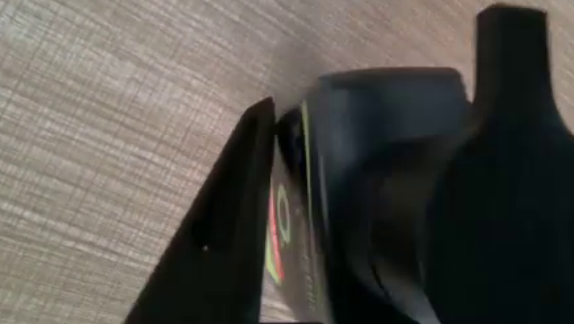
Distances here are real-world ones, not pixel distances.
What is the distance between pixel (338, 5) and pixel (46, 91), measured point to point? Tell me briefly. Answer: The straight-line distance between pixel (338, 5) and pixel (46, 91) is 119 mm.
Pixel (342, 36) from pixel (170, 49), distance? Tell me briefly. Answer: Pixel (342, 36) and pixel (170, 49) are 72 mm apart.
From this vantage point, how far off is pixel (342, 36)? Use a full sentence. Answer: From where the picture was taken, pixel (342, 36) is about 183 mm away.
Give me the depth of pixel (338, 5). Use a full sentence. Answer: In this image, the depth of pixel (338, 5) is roughly 180 mm.
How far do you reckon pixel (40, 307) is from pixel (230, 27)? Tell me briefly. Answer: From pixel (40, 307) to pixel (230, 27) it is 131 mm.
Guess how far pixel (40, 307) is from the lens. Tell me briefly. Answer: The range from the camera to pixel (40, 307) is 174 mm.
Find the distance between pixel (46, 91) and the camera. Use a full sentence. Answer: Seen from the camera, pixel (46, 91) lies at a depth of 160 mm.
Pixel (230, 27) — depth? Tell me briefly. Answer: The z-distance from the camera to pixel (230, 27) is 171 mm.
